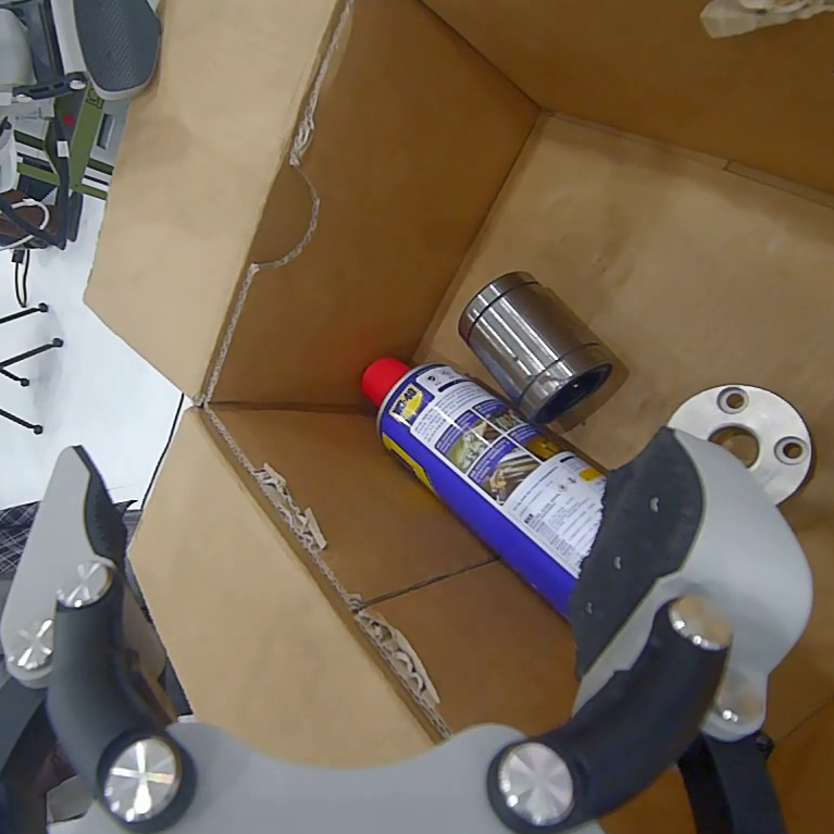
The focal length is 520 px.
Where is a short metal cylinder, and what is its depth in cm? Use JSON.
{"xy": [538, 349], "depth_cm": 25.6}
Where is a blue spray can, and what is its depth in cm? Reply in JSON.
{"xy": [495, 471], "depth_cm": 25.8}
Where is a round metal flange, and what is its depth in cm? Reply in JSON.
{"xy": [746, 442], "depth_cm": 22.1}
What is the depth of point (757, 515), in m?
0.073
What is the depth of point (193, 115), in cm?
26.2
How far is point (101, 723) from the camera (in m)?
0.065
